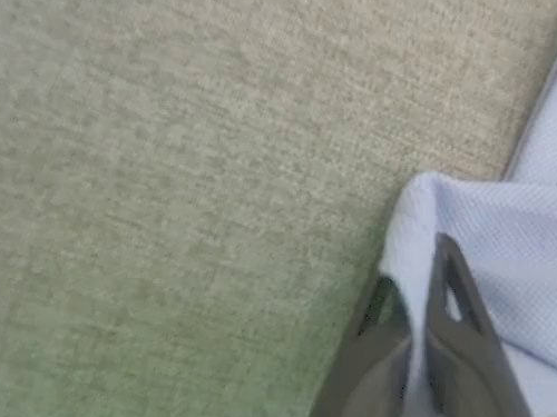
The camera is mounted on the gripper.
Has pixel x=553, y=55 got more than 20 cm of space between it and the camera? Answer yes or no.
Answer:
no
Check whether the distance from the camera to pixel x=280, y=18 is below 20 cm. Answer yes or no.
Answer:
yes
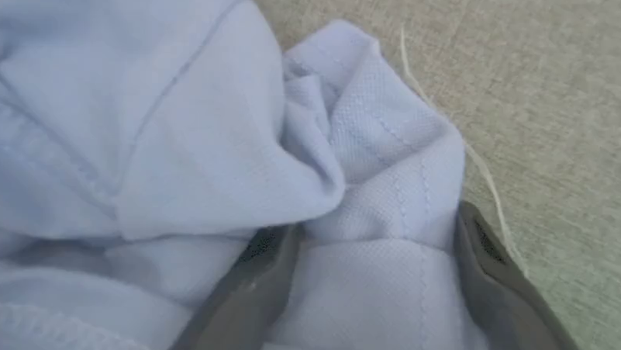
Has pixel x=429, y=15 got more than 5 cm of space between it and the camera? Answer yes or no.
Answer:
yes
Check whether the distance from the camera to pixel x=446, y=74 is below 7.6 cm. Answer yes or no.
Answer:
no
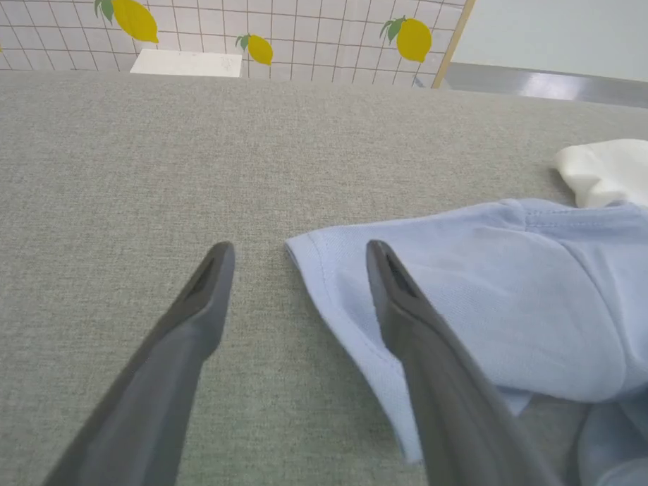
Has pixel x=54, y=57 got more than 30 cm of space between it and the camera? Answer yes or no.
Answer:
yes
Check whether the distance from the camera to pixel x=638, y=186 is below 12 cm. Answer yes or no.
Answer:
no
